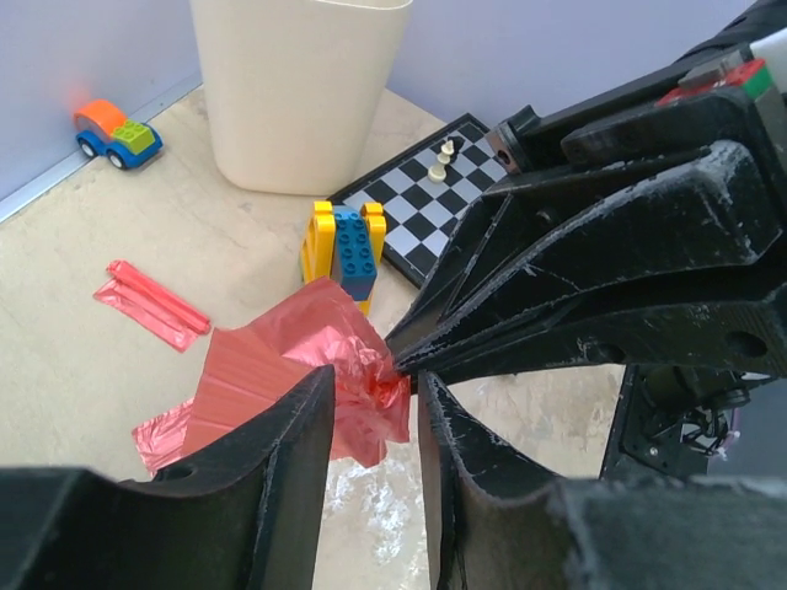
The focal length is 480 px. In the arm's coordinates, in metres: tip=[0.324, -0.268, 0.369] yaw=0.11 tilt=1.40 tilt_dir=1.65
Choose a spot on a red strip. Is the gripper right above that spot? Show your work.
Red strip: at (132, 291)
Spot straight below the gripper: (373, 381)
Gap right in the image: about -0.203 m
Gap up in the image: about 0.215 m
Image right, in the arm's axes = (cos(yaw), sin(yaw)) = (cos(0.11), sin(0.11)) = (0.994, 0.110)
Image up, in the arm's axes = (-sin(yaw), cos(yaw)) = (-0.110, 0.994)
Move = gap right * image right + gap up * image up = -0.203 * (0.994, 0.110) + 0.215 * (-0.110, 0.994) = (-0.225, 0.191) m
Goal = tip + move = (0.324, -0.268) + (-0.225, 0.191) = (0.099, -0.077) m
Length of the move = sqrt((-0.225)^2 + 0.191^2) = 0.295 m
Lined up (within 0.02 m)? 0.295 >= 0.02, so no
